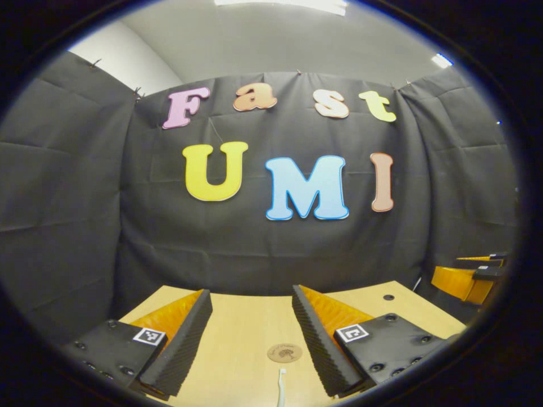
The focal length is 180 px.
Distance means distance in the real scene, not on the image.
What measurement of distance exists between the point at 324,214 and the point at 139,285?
1229mm

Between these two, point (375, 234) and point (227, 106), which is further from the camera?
point (227, 106)

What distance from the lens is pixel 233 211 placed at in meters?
0.881

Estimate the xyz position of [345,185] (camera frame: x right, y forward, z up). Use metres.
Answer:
(0.380, 0.853, 0.105)

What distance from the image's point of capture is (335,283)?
0.827 m

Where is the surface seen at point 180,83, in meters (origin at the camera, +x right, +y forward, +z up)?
(-1.202, 1.732, 1.957)

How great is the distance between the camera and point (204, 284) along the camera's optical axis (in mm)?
833

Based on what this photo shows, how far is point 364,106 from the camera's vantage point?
0.871 meters

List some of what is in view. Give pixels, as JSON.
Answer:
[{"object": "slim white toothbrush", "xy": [281, 384]}, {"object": "round cork coaster", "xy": [284, 353]}]

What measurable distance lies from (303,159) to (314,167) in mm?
76

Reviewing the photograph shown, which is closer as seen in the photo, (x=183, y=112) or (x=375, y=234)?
(x=375, y=234)

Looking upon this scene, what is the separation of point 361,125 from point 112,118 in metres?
1.660

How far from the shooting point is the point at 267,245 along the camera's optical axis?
0.864 meters

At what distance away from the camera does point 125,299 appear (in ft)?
2.366

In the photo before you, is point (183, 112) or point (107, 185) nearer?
point (107, 185)

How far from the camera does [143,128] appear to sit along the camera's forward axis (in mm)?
939

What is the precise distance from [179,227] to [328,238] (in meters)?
0.783

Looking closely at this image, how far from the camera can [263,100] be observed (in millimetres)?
950
